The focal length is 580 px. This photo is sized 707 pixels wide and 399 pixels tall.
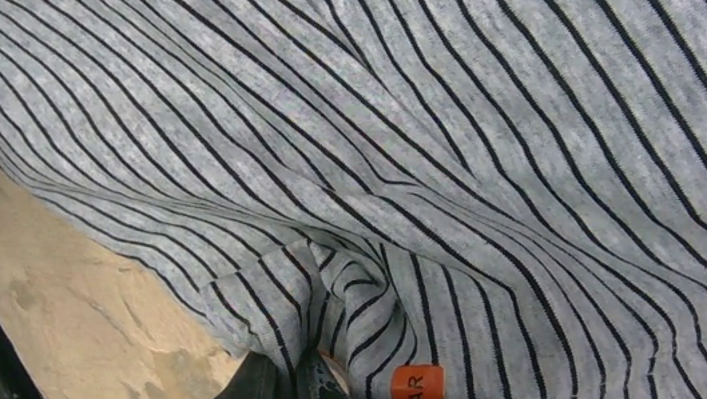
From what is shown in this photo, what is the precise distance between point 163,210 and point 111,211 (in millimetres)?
19

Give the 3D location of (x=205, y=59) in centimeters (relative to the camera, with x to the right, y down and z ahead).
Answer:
(-3.7, -3.5, 14.2)

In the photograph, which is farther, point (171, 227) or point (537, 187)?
point (171, 227)

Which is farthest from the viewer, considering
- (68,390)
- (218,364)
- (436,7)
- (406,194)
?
(68,390)

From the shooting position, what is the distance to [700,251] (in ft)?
0.429

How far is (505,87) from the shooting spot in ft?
0.417

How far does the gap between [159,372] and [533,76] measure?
0.513 feet

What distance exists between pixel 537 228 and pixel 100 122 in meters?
0.118

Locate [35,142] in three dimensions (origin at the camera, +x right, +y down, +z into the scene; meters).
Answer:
(-0.094, -0.017, 0.163)

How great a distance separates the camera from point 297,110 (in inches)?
5.53

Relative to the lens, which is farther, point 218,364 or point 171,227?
point 218,364

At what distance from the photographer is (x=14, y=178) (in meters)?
0.170

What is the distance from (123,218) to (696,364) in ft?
0.503

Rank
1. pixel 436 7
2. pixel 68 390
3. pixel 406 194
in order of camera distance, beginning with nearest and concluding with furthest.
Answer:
pixel 436 7 < pixel 406 194 < pixel 68 390

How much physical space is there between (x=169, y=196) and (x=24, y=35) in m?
0.063

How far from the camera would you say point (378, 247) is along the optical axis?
151 millimetres

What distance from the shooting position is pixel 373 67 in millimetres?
132

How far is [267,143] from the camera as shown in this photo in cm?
14.5

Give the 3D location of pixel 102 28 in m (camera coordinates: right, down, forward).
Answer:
(-0.067, -0.046, 0.149)

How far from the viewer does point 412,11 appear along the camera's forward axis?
0.124 meters

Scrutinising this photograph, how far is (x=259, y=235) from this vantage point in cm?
15.5

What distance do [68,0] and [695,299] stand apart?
17.1 cm

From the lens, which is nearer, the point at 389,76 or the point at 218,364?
the point at 389,76
